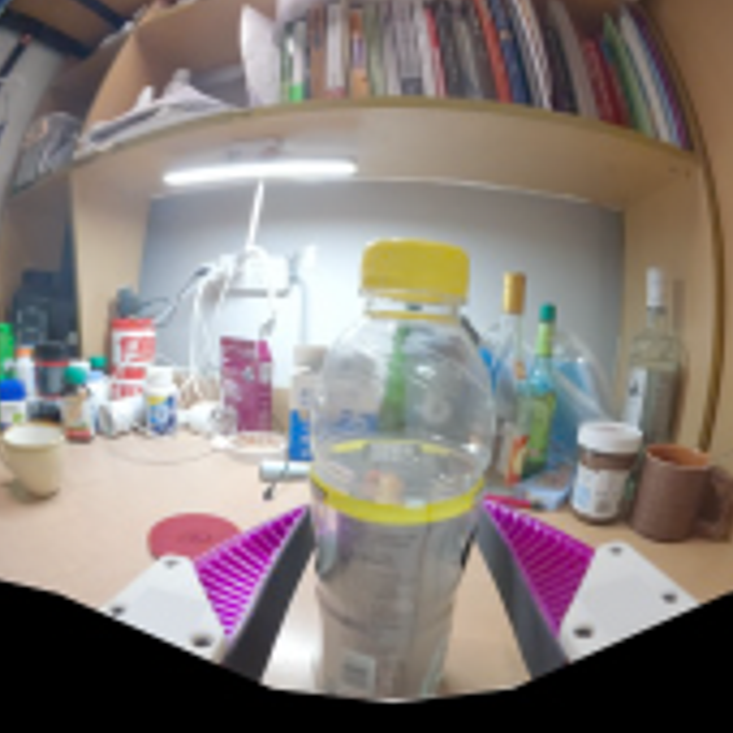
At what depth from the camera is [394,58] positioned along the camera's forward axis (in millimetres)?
384

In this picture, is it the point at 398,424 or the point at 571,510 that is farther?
the point at 571,510

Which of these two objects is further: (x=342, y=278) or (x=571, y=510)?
(x=342, y=278)

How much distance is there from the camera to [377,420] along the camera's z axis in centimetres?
10.4

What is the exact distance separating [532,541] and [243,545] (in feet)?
0.312

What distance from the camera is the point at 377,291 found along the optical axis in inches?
4.46

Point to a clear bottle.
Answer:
(403,463)

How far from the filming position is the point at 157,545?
0.260 meters

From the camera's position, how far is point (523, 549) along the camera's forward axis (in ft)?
0.338

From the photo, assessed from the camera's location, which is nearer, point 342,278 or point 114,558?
point 114,558

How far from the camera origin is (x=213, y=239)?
773mm

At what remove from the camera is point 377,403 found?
104mm

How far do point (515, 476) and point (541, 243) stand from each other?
0.503 metres

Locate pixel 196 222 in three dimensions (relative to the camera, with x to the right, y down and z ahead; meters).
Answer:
(-0.406, -0.335, 0.775)

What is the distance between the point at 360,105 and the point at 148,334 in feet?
1.849

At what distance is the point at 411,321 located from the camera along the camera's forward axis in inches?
4.38

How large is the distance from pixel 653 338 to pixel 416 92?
460mm

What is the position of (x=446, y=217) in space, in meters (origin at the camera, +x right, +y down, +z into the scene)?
(0.161, -0.308, 0.724)
